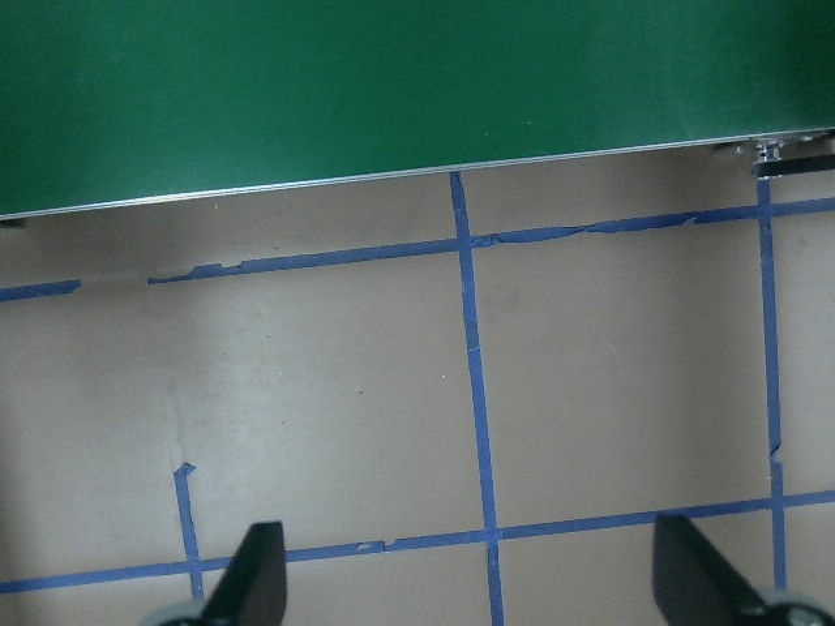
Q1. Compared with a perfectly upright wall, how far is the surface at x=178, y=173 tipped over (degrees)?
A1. 89 deg.

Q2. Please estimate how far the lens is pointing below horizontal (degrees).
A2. 84 deg.

